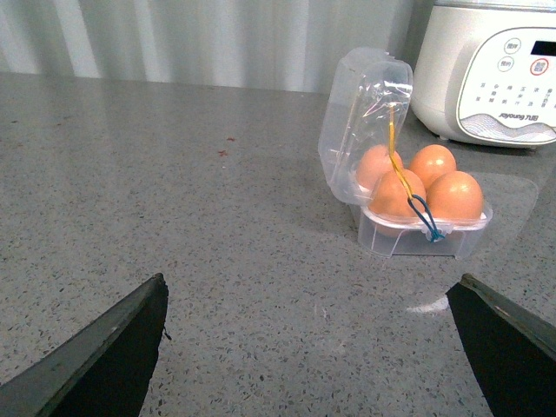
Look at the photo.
the egg at pixel <433, 161> forward separation from the gripper tips along the gripper's axis - 20.0 centimetres
the egg at pixel <433, 161> sideways distance from gripper - right 12.4 centimetres
